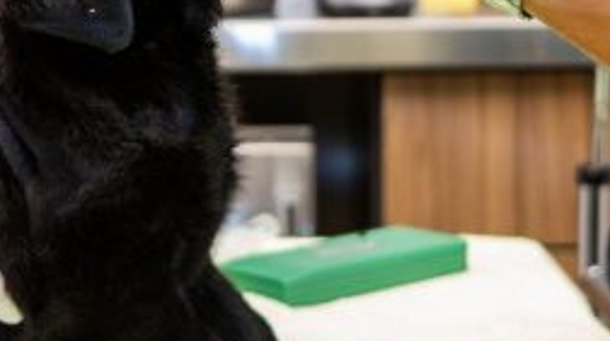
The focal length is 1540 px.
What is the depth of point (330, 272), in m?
1.47
